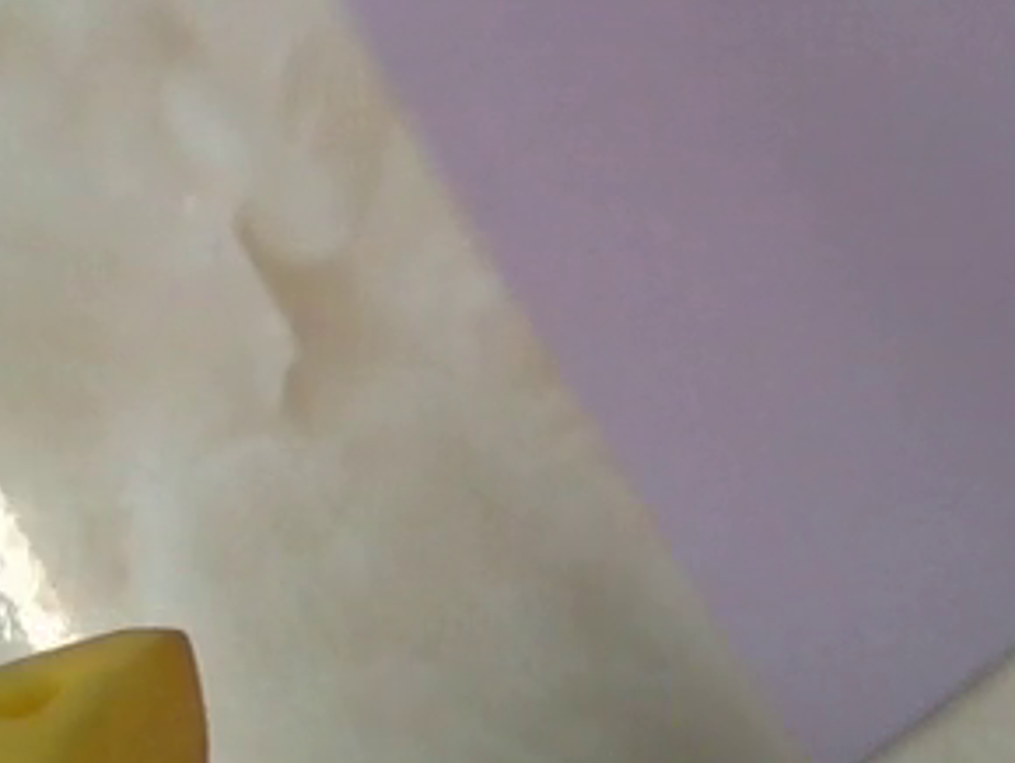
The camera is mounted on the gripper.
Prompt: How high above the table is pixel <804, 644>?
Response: It's 0.0 in up.

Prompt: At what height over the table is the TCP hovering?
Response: The drop is 1.8 in.

